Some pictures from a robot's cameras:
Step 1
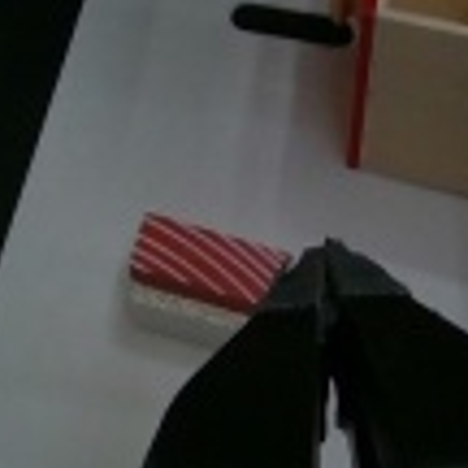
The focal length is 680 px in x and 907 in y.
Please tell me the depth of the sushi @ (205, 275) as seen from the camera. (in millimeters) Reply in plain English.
The z-distance from the camera to the sushi @ (205, 275) is 342 mm.

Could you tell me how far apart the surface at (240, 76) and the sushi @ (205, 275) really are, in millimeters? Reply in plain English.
The surface at (240, 76) and the sushi @ (205, 275) are 129 mm apart.

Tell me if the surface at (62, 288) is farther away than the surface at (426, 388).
yes

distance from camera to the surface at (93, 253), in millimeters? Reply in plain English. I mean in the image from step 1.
The surface at (93, 253) sits 374 mm from the camera.

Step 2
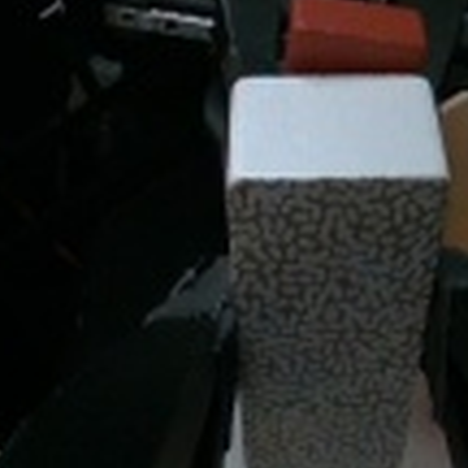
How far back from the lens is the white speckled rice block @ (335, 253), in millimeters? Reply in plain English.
The white speckled rice block @ (335, 253) appears at a camera distance of 117 mm.

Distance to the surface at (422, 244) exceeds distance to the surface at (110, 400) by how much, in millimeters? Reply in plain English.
Taking the surface at (110, 400) as the reference, the surface at (422, 244) is farther away by 24 mm.

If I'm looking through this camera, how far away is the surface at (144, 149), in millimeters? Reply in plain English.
Measured from the camera, the surface at (144, 149) is 736 mm away.

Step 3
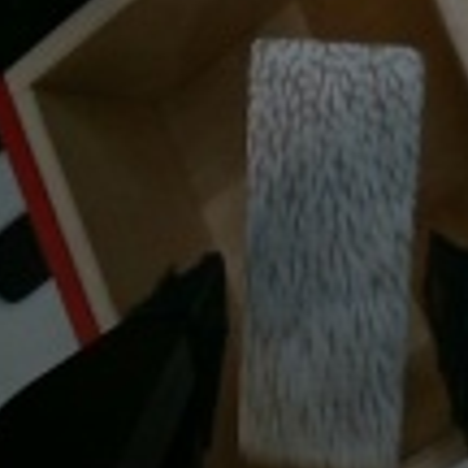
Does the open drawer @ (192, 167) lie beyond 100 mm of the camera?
yes

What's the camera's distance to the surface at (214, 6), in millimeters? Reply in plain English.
Looking through the camera, the surface at (214, 6) is about 199 mm away.

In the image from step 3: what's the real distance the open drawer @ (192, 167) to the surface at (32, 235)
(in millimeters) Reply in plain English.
distance from the open drawer @ (192, 167) to the surface at (32, 235) is roughly 74 mm

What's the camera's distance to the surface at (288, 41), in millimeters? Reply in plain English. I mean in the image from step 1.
Judging by eye, the surface at (288, 41) is 448 mm from the camera.

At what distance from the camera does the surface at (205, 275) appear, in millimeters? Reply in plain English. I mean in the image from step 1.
The camera depth at the surface at (205, 275) is 342 mm.

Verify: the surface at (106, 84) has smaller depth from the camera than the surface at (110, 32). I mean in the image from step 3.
no

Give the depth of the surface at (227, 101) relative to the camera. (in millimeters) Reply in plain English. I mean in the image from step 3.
The distance between the lens and the surface at (227, 101) is 246 mm.

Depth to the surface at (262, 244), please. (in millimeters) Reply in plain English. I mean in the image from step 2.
The camera is separated from the surface at (262, 244) by 117 mm.

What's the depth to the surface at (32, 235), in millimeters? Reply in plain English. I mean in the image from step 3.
In camera coordinates, the surface at (32, 235) has a depth of 280 mm.

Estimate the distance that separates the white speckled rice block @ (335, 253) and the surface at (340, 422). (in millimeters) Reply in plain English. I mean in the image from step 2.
The distance separating the white speckled rice block @ (335, 253) and the surface at (340, 422) is roughly 34 mm.

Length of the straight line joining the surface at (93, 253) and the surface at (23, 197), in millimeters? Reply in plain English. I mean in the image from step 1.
The surface at (23, 197) lies at a distance from the surface at (93, 253) of about 50 mm.

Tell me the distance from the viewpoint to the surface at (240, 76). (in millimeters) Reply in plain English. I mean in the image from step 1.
The surface at (240, 76) is at a depth of 433 mm.

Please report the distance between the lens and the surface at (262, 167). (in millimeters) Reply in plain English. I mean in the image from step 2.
The estimated depth of the surface at (262, 167) from the camera is 112 mm.

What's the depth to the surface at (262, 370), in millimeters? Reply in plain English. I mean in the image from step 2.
The camera is separated from the surface at (262, 370) by 132 mm.

